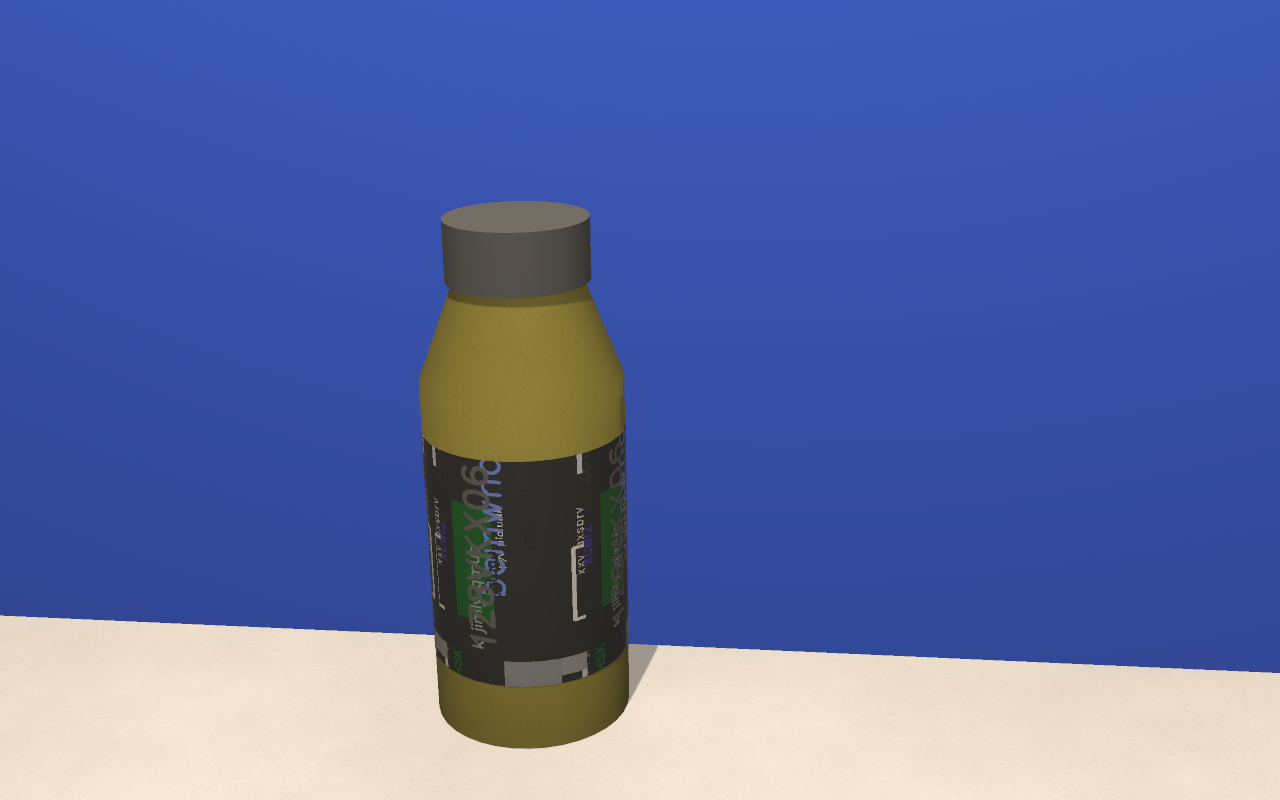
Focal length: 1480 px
Measured from the camera, the bottle at pixel (525, 482) is 0.294 metres away.
The direct distance between the bottle at pixel (525, 482) and the spot at (477, 525) works out to 0.014 metres.
The spot at (555, 242) is at a depth of 0.287 metres.
Relative to the camera, the spot at (477, 525) sits at a depth of 0.299 metres.
The spot at (510, 329) appears at a camera distance of 0.289 metres.
